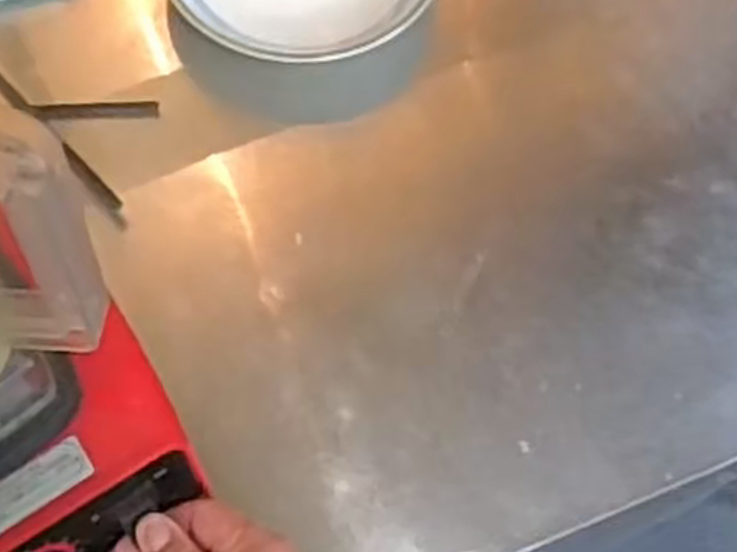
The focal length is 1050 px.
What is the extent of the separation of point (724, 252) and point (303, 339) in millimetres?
284

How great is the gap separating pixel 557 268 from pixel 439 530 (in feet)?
0.627

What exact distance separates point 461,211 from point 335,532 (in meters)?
0.225

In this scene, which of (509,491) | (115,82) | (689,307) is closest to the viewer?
(509,491)

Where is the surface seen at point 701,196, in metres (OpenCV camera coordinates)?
(0.219, -0.052, 0.735)

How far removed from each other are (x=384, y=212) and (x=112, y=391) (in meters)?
0.271

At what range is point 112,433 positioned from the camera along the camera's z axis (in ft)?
1.535

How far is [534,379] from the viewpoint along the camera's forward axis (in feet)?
2.180

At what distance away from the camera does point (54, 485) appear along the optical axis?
45.6 centimetres

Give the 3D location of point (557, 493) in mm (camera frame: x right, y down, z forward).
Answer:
(110, 129, 638)

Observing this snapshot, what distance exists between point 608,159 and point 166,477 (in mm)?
401

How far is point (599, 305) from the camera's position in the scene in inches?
27.34

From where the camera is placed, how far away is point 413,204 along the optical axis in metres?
0.700

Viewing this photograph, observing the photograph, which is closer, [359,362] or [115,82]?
[359,362]

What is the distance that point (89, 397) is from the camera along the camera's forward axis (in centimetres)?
46.9

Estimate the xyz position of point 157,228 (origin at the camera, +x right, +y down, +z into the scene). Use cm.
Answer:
(-14.0, -3.1, 68.5)

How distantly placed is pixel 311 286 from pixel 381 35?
7.52 inches

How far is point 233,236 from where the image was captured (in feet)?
2.230

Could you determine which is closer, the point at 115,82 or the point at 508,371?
the point at 508,371

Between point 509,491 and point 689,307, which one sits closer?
point 509,491

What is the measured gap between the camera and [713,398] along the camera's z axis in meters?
0.676

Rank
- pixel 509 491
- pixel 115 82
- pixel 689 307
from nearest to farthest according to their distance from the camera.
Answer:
pixel 509 491 < pixel 689 307 < pixel 115 82

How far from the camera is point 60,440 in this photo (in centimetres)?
46.4
